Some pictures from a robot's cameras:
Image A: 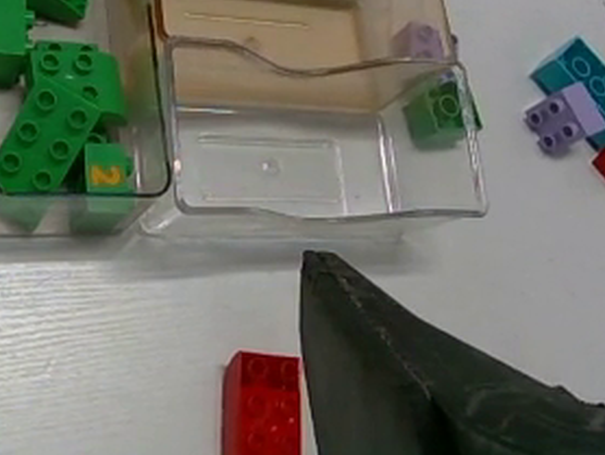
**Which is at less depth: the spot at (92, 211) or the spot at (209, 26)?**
The spot at (92, 211)

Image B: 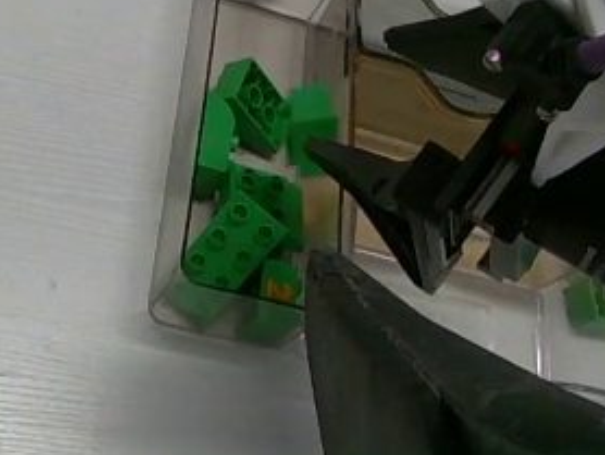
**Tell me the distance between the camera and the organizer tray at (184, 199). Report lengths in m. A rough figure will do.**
0.42 meters

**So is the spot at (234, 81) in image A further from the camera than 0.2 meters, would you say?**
Yes

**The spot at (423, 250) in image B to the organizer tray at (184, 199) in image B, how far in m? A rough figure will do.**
0.15 meters

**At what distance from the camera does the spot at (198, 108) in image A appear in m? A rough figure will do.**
0.44 meters

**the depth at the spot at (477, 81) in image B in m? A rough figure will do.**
0.34 meters

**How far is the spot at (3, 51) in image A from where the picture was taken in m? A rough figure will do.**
0.37 meters

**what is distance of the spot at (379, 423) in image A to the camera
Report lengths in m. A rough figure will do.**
0.10 meters

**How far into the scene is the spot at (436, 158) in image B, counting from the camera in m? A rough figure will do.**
0.28 meters

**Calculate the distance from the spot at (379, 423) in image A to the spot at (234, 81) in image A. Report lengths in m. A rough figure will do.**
0.34 meters

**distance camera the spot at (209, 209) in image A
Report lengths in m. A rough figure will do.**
0.36 meters

